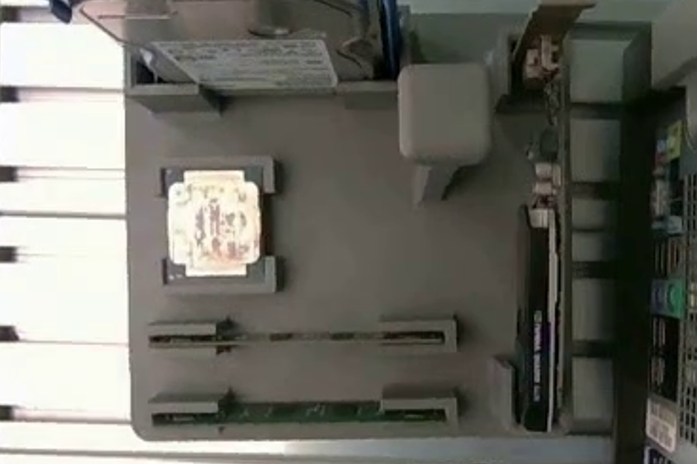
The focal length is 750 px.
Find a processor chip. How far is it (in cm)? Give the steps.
Pixel: (213, 203)
Edges: (214, 171), (214, 275)
Size in the image = 275 - 171 = 104 px
True size ≈ 4.9 cm
Depth = focal length × true size / size in the image = 750 × 4.9 / 104 = 35.3 cm
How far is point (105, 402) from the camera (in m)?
0.373
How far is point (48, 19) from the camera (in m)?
0.372
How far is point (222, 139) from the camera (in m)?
0.361
